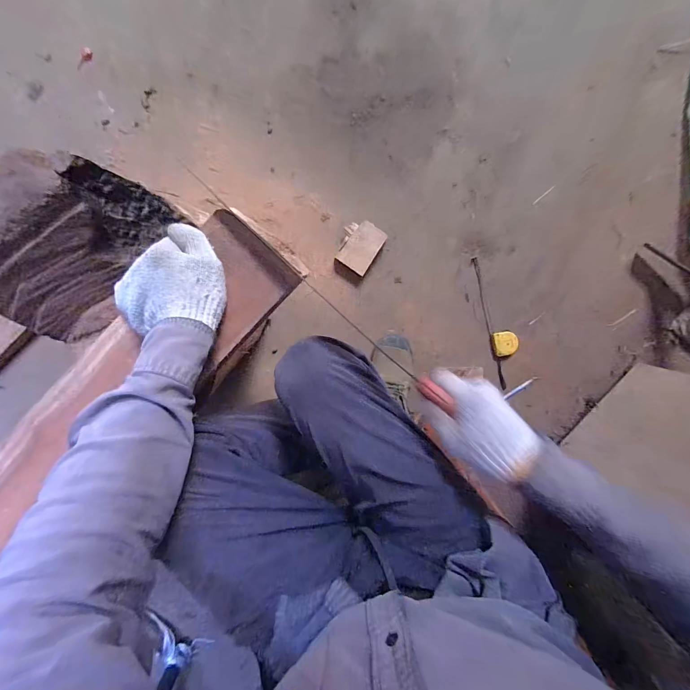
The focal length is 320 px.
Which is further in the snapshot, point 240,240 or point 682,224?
point 682,224

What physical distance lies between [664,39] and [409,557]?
122.8 cm

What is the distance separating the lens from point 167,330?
315 mm

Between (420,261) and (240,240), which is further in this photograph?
(420,261)

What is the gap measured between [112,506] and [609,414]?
1.072 metres

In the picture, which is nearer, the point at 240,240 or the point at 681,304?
the point at 240,240

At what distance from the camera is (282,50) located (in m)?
0.727

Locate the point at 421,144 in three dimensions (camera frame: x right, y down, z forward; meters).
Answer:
(0.178, -0.469, 0.757)

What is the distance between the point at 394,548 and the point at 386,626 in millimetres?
108

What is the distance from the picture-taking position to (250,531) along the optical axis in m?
0.361

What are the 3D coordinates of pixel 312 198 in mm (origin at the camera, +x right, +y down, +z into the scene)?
(-78, -351, 771)

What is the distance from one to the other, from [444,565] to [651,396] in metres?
0.705

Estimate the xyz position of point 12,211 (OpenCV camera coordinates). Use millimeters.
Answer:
(-370, -148, 359)

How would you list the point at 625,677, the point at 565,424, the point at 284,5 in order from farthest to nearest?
the point at 565,424
the point at 284,5
the point at 625,677

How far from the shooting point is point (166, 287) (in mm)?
336

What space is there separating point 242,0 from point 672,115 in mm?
1006

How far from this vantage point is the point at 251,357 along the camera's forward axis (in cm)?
79.1

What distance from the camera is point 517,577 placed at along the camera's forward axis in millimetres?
348

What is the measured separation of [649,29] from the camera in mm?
764

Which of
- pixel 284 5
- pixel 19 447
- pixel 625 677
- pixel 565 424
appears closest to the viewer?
pixel 625 677

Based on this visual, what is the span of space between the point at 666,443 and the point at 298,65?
1.189m

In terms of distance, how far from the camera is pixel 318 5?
0.703 m

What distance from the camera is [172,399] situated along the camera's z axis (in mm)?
295
